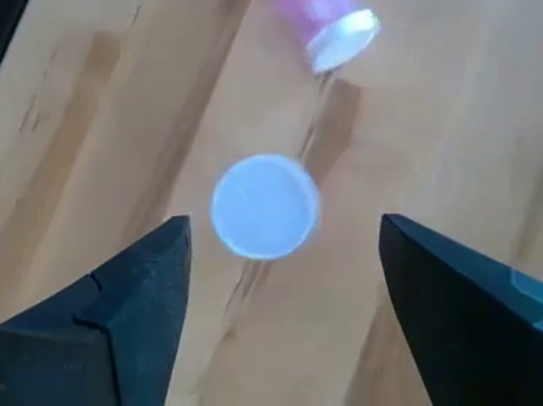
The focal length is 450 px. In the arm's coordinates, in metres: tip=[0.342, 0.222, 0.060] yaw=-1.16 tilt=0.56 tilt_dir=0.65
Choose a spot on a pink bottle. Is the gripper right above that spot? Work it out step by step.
Pink bottle: pixel (335, 27)
Going straight down, the gripper lands at: (295, 232)
Gap right in the image: about 0.014 m
Gap up in the image: about 0.070 m
Image right, in the arm's axes = (cos(yaw), sin(yaw)) = (cos(-1.16), sin(-1.16)) = (0.399, -0.917)
Image up, in the arm's axes = (-sin(yaw), cos(yaw)) = (0.917, 0.399)
Move = gap right * image right + gap up * image up = 0.014 * (0.399, -0.917) + 0.070 * (0.917, 0.399) = (0.070, 0.015) m
Goal = tip + move = (0.342, 0.222) + (0.070, 0.015) = (0.412, 0.237) m
Distance to move = sqrt(0.070^2 + 0.015^2) = 0.072 m
Lined up (within 0.02 m)? 0.072 >= 0.02, so no
